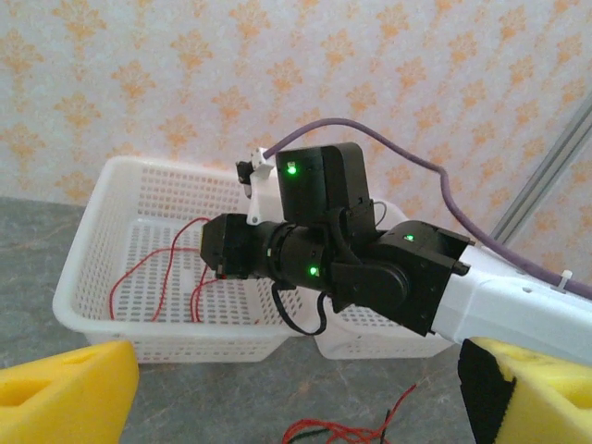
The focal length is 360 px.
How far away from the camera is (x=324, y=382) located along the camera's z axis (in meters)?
0.460

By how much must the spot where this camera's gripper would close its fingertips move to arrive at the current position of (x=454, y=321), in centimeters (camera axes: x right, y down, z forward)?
(10.4, 2.9, 14.0)

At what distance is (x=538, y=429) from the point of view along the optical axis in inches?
2.53

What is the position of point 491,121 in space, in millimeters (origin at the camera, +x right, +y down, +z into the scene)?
(394, -200, 712)

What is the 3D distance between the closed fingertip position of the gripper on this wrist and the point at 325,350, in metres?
0.406

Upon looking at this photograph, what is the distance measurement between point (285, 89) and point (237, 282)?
315 millimetres

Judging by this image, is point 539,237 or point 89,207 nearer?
point 89,207

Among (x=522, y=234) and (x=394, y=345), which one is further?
(x=522, y=234)

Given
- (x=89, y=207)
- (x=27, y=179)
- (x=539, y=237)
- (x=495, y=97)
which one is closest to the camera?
(x=89, y=207)

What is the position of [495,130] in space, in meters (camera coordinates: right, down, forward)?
(0.410, -0.185, 0.727)

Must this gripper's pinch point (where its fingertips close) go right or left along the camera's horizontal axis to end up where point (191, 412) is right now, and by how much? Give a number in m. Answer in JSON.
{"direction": "left", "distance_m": 0.106}

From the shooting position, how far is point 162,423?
1.184 feet

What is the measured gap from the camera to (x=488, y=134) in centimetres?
72.8

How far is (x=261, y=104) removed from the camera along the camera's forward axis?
0.587 m

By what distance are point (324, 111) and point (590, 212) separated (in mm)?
584

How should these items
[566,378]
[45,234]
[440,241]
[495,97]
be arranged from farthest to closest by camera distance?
[495,97], [45,234], [440,241], [566,378]

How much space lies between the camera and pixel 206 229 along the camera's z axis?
0.385m

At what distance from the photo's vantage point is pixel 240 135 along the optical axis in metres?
0.608

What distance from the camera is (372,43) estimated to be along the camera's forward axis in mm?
574

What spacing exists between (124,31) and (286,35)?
22.5 cm

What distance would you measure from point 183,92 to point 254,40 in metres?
0.132

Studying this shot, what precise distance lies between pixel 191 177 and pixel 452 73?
487mm

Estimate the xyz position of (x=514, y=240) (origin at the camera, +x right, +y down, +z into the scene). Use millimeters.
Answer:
(537, 43, 868)

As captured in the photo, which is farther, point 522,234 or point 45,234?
point 522,234

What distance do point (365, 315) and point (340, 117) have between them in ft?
1.105

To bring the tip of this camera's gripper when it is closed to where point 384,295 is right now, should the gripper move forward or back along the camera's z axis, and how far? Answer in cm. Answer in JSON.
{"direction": "forward", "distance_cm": 15.4}

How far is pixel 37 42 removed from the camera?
469 millimetres
